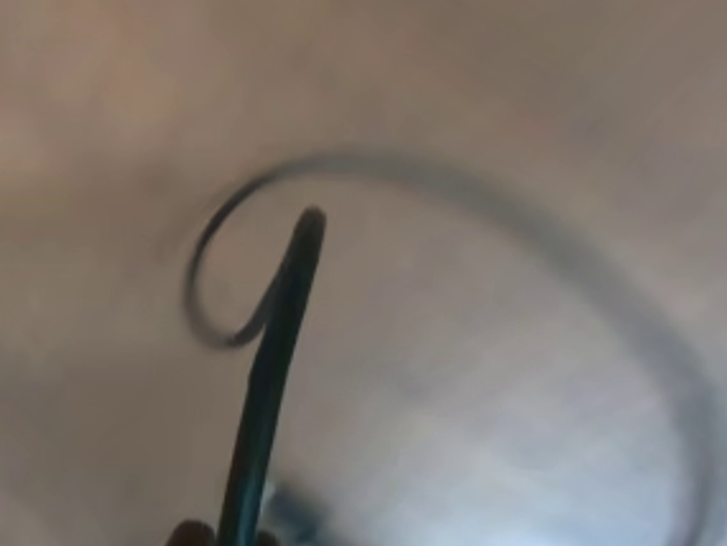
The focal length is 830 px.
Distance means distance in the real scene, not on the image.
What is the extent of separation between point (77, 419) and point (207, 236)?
0.081 meters

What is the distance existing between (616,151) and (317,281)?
121mm

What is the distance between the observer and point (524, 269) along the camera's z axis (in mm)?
310

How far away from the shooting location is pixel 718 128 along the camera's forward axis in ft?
1.079

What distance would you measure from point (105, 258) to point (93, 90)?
68mm

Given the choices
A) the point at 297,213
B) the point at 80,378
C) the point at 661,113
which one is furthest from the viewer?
the point at 661,113

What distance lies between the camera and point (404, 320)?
0.301 m

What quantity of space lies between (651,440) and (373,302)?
0.344 feet

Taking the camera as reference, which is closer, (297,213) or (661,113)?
(297,213)

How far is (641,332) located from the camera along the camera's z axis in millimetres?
308

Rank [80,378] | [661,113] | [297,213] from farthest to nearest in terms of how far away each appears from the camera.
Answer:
[661,113], [297,213], [80,378]

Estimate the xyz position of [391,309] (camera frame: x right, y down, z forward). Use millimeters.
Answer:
(9, 13, 302)

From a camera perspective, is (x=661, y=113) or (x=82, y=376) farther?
(x=661, y=113)

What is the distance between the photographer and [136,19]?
0.320m

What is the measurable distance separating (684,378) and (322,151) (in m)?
0.150

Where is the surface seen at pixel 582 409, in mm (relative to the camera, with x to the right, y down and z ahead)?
(74, 47, 299)

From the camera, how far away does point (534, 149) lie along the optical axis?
32.1 centimetres

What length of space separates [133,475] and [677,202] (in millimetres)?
218

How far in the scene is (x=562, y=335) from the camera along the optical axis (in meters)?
0.305

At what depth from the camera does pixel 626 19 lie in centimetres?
33.7

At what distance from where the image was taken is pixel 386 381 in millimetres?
296

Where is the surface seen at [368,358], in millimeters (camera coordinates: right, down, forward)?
(1, 30, 297)

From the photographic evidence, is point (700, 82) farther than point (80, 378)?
Yes
